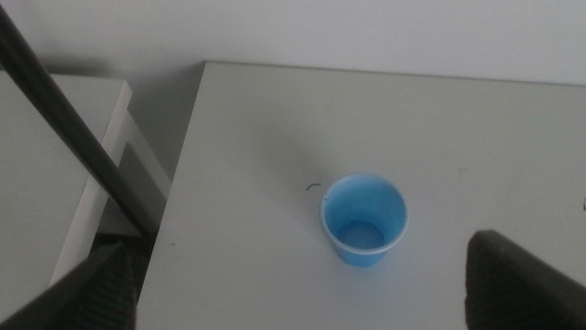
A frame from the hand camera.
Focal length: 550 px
Is the dark slanted bar @ column 22, row 76 to the gripper's left or to its right? Return JSON.
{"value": "left"}

Looking down the gripper's axis, how far ahead of the tips is the dark slanted bar @ column 22, row 76, in millimetres? Return JSON.
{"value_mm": 214}

